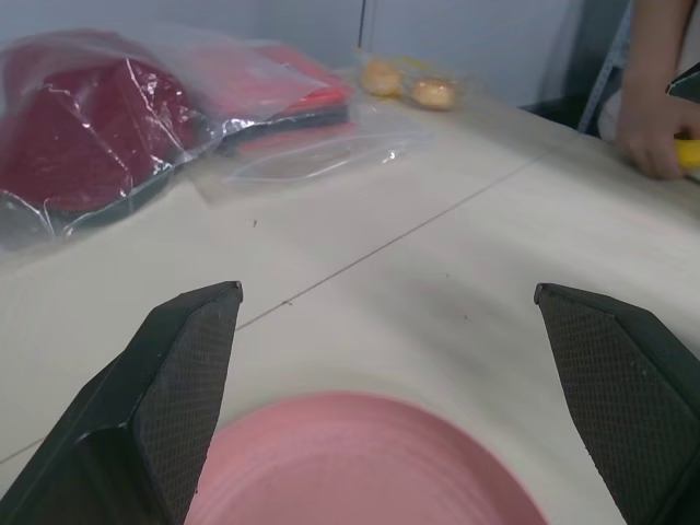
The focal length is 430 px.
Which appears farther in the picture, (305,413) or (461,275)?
(461,275)

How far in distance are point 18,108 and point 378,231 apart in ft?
1.088

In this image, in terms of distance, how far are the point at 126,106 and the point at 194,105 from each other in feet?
0.211

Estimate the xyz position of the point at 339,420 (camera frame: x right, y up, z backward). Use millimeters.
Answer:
(-6, -87, -241)

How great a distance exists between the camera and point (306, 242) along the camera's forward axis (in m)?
0.381

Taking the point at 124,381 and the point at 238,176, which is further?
the point at 238,176

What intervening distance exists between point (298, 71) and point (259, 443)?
0.447 meters

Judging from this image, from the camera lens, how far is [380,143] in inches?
20.58

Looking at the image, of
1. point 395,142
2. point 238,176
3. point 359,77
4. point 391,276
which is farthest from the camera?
point 359,77

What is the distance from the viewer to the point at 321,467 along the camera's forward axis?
0.732 feet

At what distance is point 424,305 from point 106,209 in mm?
285

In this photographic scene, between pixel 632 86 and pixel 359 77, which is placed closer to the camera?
pixel 632 86

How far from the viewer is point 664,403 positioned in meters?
0.063

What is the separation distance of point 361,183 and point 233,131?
14.3cm

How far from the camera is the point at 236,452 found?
21.9 cm

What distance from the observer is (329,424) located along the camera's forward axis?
23.9 cm

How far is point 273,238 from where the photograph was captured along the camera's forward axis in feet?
1.245

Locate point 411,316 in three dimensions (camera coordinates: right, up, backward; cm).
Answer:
(4.6, -3.9, -32.3)

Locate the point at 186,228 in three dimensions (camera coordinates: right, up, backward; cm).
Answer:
(-14.4, 3.2, -38.0)

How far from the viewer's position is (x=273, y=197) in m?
0.435

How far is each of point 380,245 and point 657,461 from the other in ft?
1.085

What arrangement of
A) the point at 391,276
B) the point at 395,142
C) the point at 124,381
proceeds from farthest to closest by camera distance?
the point at 395,142 → the point at 391,276 → the point at 124,381

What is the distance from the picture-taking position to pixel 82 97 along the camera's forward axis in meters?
0.373
